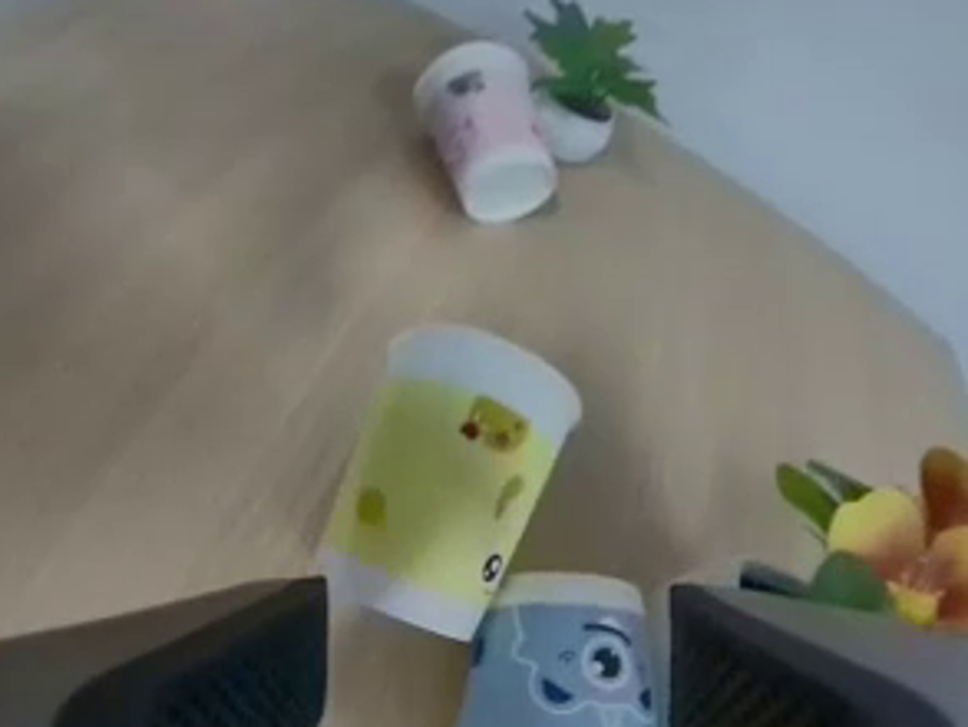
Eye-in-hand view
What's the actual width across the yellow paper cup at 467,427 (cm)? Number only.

5.6

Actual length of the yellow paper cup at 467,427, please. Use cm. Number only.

8.8

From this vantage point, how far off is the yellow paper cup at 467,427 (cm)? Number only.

14.6

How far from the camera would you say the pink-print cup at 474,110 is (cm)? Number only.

25.5

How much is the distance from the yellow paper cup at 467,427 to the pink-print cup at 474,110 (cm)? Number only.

18.6

